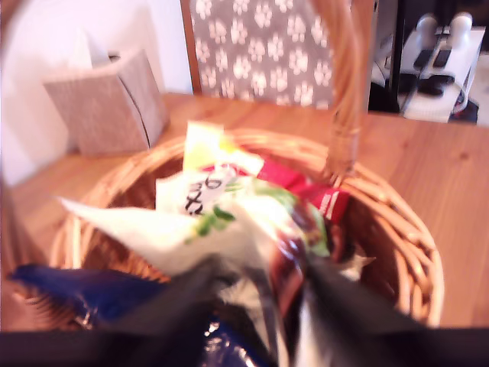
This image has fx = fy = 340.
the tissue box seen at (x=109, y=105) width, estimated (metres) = 0.135
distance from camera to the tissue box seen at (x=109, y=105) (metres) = 0.456
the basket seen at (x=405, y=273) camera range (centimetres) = 14.5
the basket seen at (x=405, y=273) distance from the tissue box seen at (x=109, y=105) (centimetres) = 42.4
